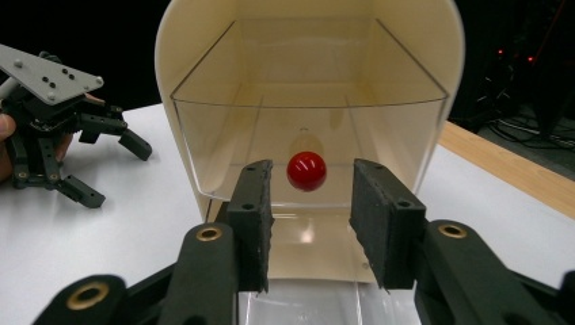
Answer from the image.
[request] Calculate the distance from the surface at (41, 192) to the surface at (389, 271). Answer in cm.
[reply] 39.5 cm
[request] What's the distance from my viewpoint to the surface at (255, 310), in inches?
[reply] 8.7 in
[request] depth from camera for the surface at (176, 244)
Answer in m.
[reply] 0.270 m
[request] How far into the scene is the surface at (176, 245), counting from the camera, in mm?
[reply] 269 mm
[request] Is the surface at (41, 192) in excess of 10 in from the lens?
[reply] yep
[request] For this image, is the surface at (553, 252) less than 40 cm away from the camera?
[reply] yep
